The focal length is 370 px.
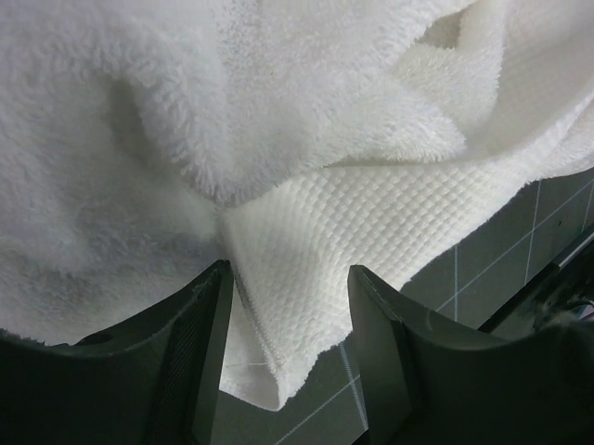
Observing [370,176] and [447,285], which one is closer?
[370,176]

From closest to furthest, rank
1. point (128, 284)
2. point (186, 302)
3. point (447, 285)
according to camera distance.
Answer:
point (186, 302) < point (128, 284) < point (447, 285)

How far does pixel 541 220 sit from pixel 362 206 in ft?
0.874

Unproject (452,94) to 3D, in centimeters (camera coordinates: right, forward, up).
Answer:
(5.9, 13.7, 5.0)

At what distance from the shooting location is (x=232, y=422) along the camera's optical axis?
0.198 meters

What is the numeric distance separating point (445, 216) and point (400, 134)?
4.5 centimetres

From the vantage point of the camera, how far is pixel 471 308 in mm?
312

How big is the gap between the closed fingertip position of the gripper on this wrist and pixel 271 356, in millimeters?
40

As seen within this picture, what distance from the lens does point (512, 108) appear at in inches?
5.77

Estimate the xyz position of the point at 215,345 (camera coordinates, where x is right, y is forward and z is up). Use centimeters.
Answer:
(-2.6, 11.6, -3.9)

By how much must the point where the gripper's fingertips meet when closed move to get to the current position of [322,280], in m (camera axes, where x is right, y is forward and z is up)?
(0.014, 0.006, -0.006)

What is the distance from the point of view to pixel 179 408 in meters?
0.081

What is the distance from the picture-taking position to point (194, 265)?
0.457ft

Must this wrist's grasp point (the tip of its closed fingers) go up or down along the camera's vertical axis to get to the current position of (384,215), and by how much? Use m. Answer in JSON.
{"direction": "up", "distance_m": 0.022}

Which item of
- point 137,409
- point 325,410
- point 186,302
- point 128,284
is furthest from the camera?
point 325,410

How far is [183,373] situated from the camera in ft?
0.271

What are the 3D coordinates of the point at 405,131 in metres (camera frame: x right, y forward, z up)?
(0.034, 0.117, 0.030)

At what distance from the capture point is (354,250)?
5.99 inches

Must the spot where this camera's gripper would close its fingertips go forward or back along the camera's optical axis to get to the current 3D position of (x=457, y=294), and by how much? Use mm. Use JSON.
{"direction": "forward", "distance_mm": 137}

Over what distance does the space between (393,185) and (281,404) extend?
11.7 centimetres

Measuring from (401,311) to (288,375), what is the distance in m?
0.094

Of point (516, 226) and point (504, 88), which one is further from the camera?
point (516, 226)

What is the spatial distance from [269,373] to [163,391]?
10.0 cm

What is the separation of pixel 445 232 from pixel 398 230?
20 millimetres

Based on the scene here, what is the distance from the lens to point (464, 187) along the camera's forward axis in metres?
0.137

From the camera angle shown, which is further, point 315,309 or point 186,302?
point 315,309

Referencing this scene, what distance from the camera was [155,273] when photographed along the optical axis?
0.131 meters
